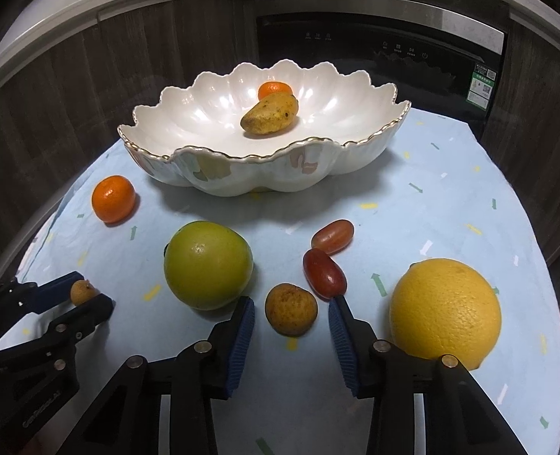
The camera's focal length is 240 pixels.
<question>Tell me the distance from the viewpoint to pixel [340, 233]. In m, please.</question>
<answer>About 0.144 m.</answer>
<question>Which has the larger distance to the camera, pixel [223, 155] or pixel [285, 267]?</question>
<answer>Pixel [285, 267] lies farther out.</answer>
<question>How far back from the lens is pixel [451, 328], in m?</question>
<answer>I'd estimate 0.065 m.</answer>
